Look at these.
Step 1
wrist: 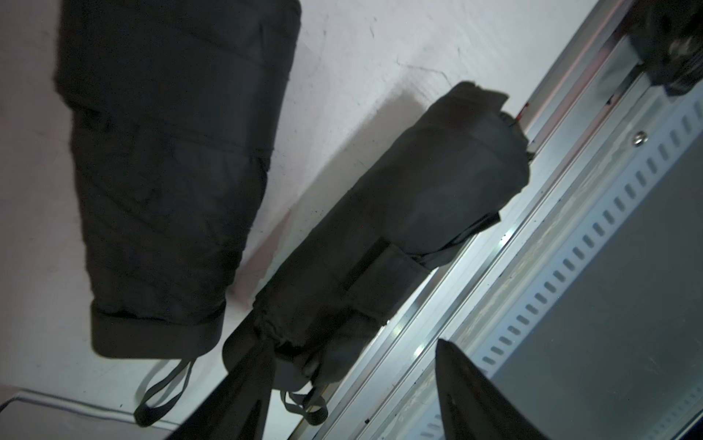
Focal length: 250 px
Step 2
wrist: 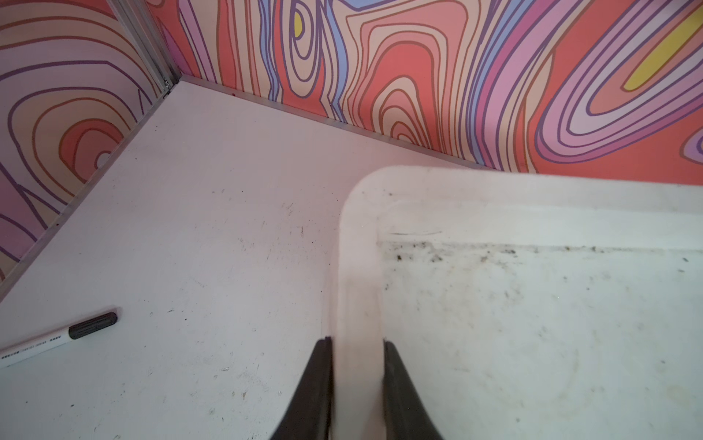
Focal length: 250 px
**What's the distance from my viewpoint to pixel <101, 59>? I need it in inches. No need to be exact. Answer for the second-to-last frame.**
3

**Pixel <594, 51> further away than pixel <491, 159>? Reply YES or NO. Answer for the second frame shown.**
NO

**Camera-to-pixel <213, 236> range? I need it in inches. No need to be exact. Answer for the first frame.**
4

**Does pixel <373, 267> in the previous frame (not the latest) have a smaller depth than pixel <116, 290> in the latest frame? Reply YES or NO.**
YES

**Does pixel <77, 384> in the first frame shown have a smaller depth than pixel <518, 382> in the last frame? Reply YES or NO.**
NO

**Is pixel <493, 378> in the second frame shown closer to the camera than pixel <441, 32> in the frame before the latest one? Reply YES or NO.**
YES

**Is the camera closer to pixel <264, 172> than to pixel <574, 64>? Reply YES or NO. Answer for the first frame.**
YES

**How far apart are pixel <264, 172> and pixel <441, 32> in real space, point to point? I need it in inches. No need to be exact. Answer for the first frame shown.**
4

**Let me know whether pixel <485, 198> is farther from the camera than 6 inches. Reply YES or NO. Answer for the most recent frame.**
NO

